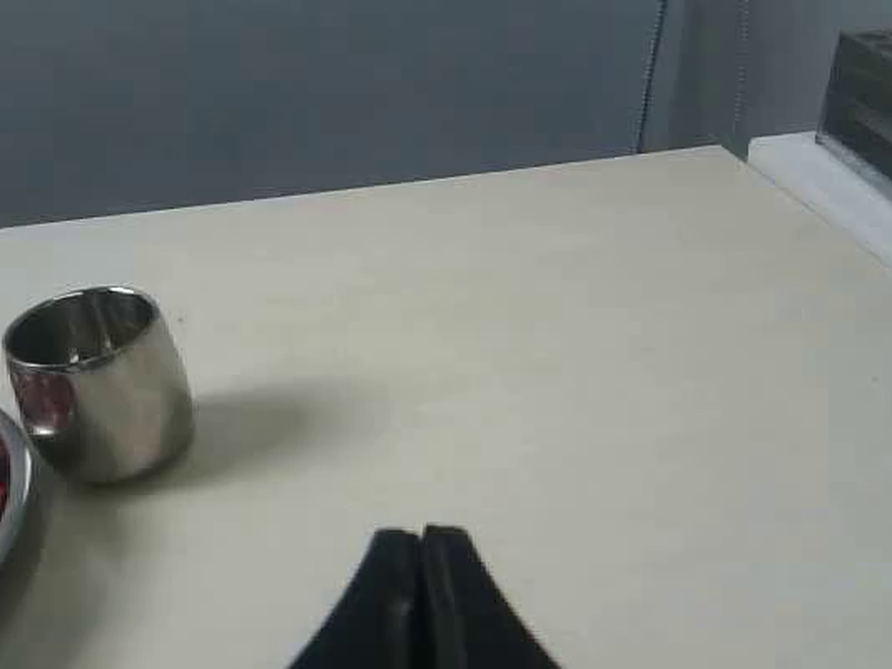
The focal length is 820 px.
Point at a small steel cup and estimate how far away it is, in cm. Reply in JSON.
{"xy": [97, 382], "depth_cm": 35.6}
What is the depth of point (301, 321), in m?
0.501
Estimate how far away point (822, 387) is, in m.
0.427
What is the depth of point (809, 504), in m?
0.361
